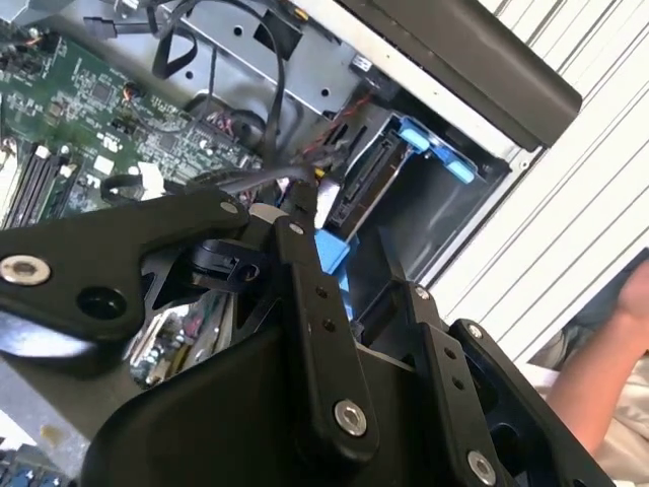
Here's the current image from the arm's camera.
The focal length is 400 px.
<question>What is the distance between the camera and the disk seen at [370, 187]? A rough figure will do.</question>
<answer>22 centimeters or so.</answer>
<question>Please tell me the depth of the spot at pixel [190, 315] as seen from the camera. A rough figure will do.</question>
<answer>Roughly 31 centimeters.</answer>
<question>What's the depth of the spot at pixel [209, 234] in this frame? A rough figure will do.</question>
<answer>About 10 centimeters.</answer>
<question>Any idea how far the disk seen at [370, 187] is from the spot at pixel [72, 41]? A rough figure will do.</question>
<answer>26 centimeters</answer>
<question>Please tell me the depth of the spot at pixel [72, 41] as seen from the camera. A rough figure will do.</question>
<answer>The depth is 30 centimeters.</answer>
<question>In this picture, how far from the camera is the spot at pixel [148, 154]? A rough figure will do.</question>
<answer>I'd say 33 centimeters.</answer>
